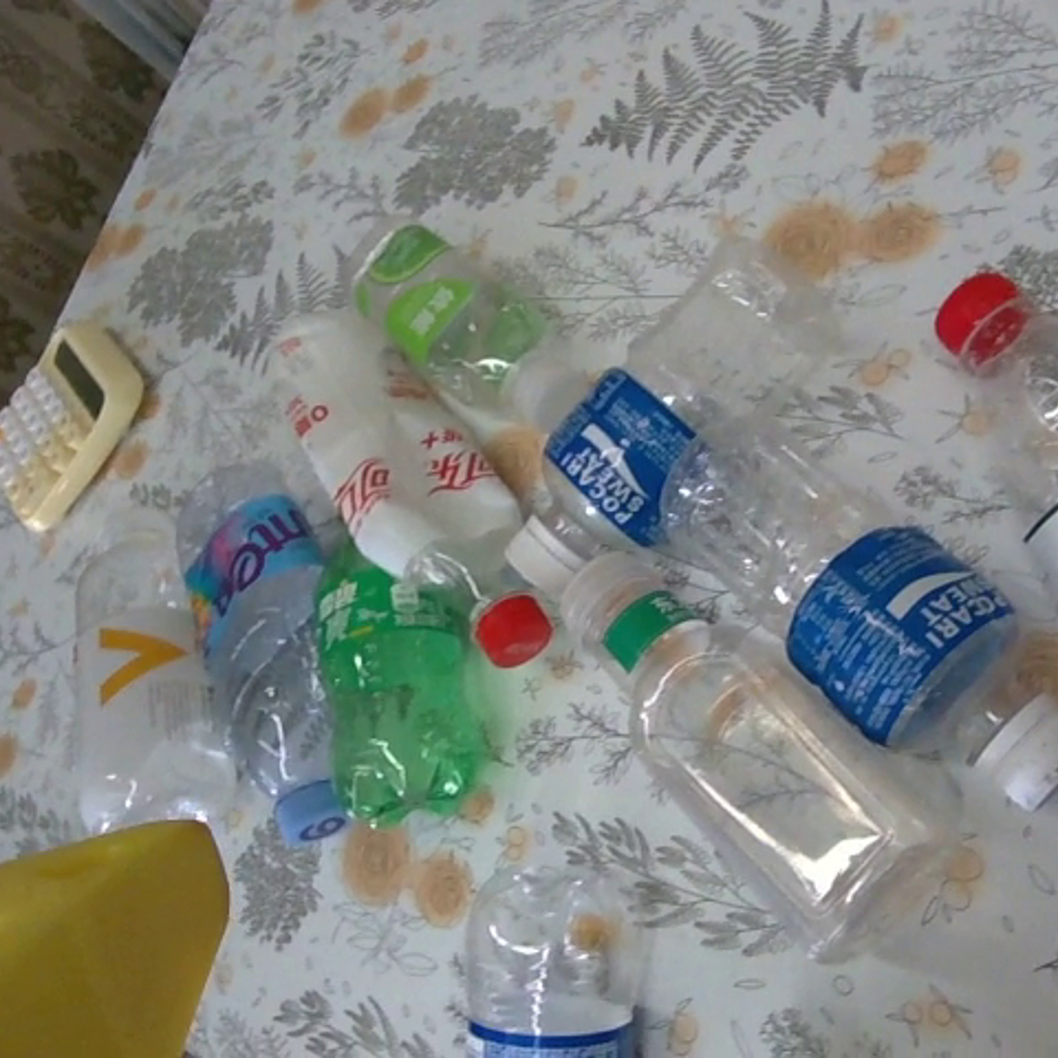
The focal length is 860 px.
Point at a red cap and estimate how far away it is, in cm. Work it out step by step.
Position in the image: (514, 627)
Opposite edges: (493, 601), (531, 658)
Apparent size = sqrt((531 - 493)^2 + (658 - 601)^2) = 69 px
Actual size: about 2.8 cm
Distance = focal length * actual size / apparent size = 860 * 2.8 / 69 = 34.9 cm
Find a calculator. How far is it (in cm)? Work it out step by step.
Position in the image: (65, 419)
Opposite edges: (8, 499), (117, 344)
Apparent size = sqrt((117 - 8)^2 + (499 - 344)^2) = 189 px
Actual size: about 13.1 cm
Distance = focal length * actual size / apparent size = 860 * 13.1 / 189 = 59.6 cm
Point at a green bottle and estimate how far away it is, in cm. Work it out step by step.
Position in the image: (393, 638)
Opposite edges: (388, 574), (415, 810)
Apparent size = sqrt((415 - 388)^2 + (810 - 574)^2) = 238 px
Actual size: about 9.7 cm
Distance = focal length * actual size / apparent size = 860 * 9.7 / 238 = 35.1 cm
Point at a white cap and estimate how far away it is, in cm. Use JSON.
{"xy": [1039, 748], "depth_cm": 24.5}
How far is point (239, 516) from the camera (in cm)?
42.2
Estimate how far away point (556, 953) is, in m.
0.309
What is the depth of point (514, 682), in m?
0.387
